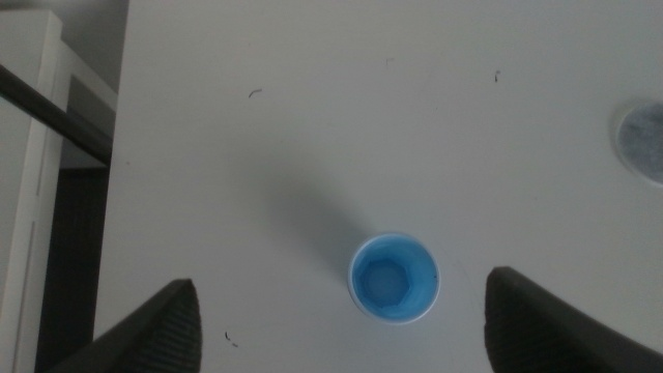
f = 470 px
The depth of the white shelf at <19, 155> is 47.2 cm.
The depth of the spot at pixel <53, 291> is 47.2 cm.
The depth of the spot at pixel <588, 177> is 45.4 cm.
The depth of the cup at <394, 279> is 42.5 cm.
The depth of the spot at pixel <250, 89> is 49.6 cm.
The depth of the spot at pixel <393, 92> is 48.7 cm.
